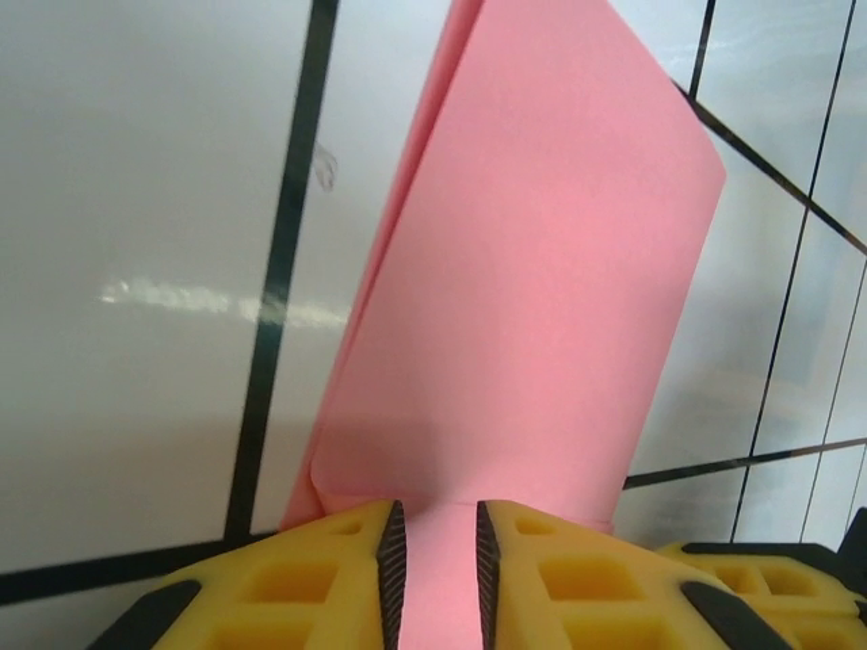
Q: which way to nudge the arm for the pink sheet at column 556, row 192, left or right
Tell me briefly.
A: Right!
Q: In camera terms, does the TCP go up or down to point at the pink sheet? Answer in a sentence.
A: Camera frame says up.
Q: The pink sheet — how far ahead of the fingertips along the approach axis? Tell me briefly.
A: 4.0 cm along the approach axis.
